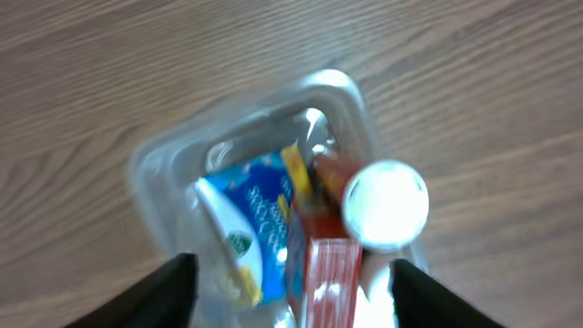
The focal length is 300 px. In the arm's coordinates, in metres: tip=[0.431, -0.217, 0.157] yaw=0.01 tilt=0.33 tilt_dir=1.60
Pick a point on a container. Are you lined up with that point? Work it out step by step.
Container: pixel (306, 112)
Where the gripper would land: (292, 191)
Offset right in the picture ≈ 0.011 m
Offset up in the picture ≈ 0.059 m
Picture right, in the arm's axes = (cos(yaw), sin(yaw)) = (cos(0.01), sin(0.01)) = (1.000, 0.010)
Picture up, in the arm's axes = (-sin(yaw), cos(yaw)) = (-0.010, 1.000)
Move = offset right × picture right + offset up × picture up = 0.011 × (1.000, 0.010) + 0.059 × (-0.010, 1.000) = (0.010, 0.059) m
Goal = tip + move = (0.431, -0.217) + (0.010, 0.059) = (0.441, -0.158) m
Distance to move = √(0.010² + 0.059²) = 0.060 m
Lined up (within 0.02 m)? 0.060 ≥ 0.02, so no
